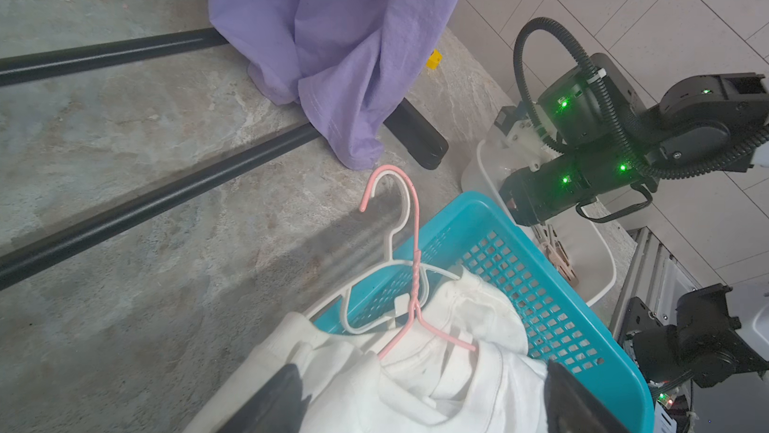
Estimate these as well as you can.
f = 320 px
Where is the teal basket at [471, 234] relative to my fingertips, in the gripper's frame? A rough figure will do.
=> Right: 2 in, down: 4 in, forward: 9 in
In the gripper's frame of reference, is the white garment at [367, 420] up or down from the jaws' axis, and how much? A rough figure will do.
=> Down: 4 in
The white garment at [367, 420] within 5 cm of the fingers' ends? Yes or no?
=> No
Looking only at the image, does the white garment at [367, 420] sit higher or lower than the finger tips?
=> Lower
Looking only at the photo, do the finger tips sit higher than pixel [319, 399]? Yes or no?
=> Yes
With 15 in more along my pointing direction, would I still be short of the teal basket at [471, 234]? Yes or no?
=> No
